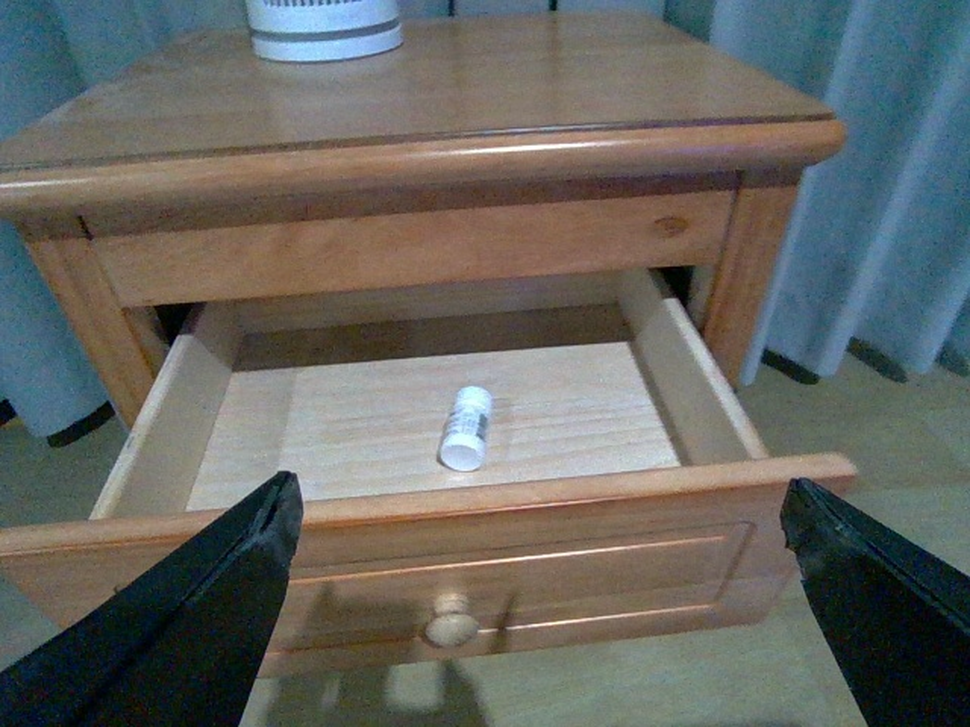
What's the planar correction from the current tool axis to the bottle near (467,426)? It's 2 cm to the left and 16 cm down in the gripper's frame.
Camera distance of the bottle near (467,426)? Its depth is about 40 cm.
